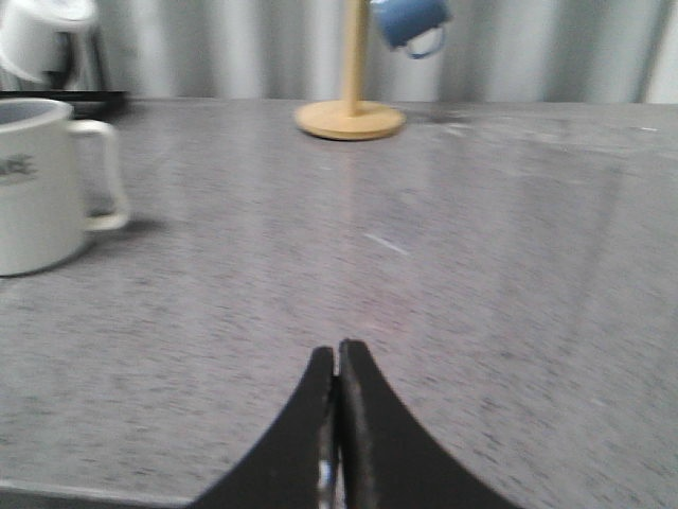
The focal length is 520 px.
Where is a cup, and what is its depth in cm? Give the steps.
Location: (46, 225)
Edge pixels: (65, 103), (65, 259)
Size in the image = 259 - 103 = 156 px
Real size ≈ 10.1 cm
Distance = focal length · real size / size in the image = 520 · 10.1 / 156 = 33.7 cm
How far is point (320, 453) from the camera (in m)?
0.073
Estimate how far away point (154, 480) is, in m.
0.204
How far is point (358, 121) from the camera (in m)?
0.602
